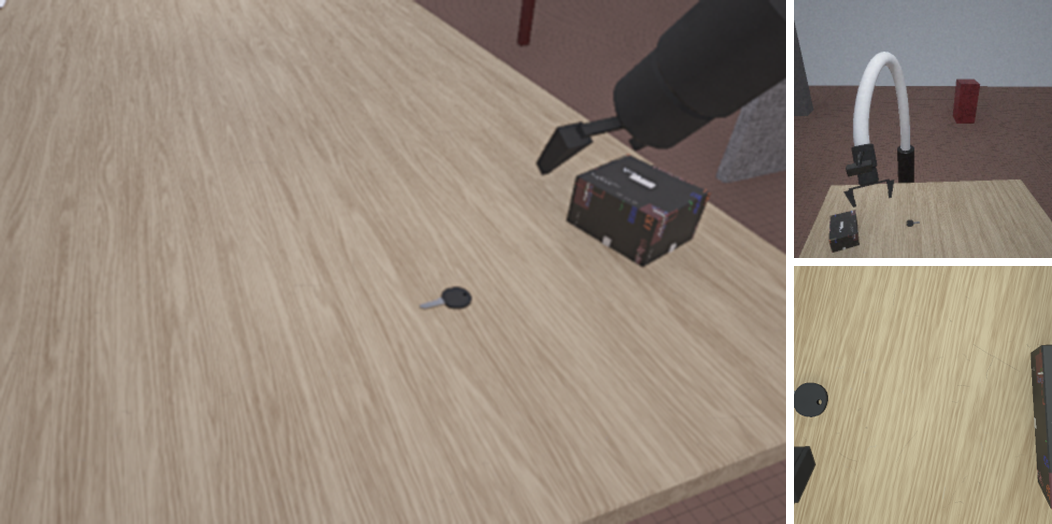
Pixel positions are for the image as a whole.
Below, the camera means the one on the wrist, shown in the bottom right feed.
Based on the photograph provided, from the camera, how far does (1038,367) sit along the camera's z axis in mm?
200

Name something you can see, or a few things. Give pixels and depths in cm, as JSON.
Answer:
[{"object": "key", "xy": [805, 398], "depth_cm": 26.8}]

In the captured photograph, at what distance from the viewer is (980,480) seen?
24.9 centimetres

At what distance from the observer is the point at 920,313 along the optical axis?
0.25m

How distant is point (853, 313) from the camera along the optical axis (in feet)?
0.86

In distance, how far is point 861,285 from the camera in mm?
261

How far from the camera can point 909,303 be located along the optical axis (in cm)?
25.4

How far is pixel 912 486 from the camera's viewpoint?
259 mm
